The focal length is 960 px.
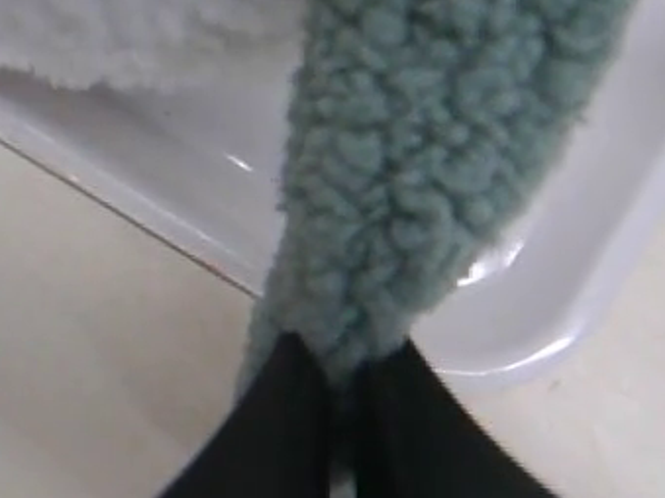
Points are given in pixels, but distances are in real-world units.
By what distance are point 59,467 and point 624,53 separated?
5.68 inches

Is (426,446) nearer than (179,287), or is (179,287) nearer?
(426,446)

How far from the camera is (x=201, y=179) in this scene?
0.196 metres

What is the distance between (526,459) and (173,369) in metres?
0.075

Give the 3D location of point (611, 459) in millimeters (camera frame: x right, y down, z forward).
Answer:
(58, 43, 207)

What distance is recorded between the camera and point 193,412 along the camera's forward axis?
19.7 centimetres

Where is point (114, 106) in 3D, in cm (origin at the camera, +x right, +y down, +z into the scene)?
(-4.4, -2.9, 19.2)

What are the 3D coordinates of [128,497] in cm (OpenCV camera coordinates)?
(-4.1, 4.9, 19.5)

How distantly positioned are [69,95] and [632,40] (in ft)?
0.390

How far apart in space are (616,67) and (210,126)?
0.286ft

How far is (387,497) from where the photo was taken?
85 mm

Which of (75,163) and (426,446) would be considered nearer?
(426,446)

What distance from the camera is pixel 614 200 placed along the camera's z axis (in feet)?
0.679

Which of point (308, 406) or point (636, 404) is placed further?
point (636, 404)

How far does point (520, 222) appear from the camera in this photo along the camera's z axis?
204 millimetres

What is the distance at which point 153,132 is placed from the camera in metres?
0.194

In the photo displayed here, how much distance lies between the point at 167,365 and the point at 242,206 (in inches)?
1.39

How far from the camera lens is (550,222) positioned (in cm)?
20.5

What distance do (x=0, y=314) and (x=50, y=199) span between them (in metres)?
0.025

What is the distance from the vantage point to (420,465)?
85 millimetres

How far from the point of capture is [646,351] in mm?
208
